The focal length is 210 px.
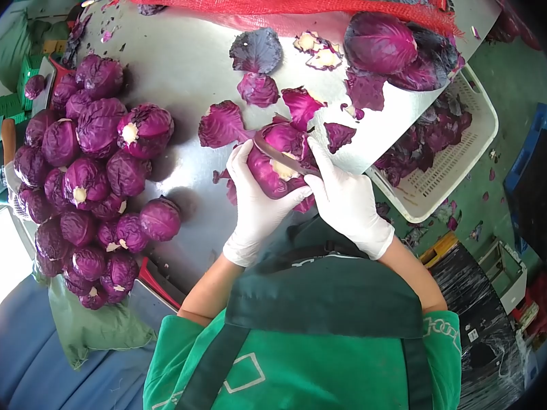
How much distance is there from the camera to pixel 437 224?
1006mm

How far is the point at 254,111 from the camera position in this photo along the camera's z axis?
35.6 cm

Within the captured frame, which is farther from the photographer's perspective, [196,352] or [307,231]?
[307,231]

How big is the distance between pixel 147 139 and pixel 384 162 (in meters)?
0.810

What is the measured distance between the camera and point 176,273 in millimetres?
564

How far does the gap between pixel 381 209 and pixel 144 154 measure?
122.0cm

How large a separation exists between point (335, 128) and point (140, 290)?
61.4 cm

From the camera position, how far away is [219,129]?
0.372m

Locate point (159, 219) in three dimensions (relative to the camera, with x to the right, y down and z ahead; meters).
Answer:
(-0.235, 0.031, 0.388)

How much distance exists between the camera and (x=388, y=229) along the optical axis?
26.5 cm

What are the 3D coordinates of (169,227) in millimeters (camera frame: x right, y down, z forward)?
(-221, 48, 406)

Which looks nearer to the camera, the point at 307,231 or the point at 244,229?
the point at 244,229

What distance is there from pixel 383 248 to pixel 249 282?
18.3cm

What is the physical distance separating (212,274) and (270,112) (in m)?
0.292

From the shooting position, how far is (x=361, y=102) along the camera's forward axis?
31.2 cm

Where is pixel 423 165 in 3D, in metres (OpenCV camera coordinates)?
(0.609, -0.159, 0.684)

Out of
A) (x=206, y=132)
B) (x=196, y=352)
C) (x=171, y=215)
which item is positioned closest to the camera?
(x=196, y=352)

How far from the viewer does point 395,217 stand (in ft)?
3.787

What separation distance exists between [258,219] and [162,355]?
0.228 meters

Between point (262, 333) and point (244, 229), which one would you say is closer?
point (262, 333)

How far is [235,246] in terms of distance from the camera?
297mm

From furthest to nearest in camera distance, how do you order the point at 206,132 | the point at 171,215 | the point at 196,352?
the point at 171,215 > the point at 206,132 > the point at 196,352

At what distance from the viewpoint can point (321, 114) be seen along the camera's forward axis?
0.340m
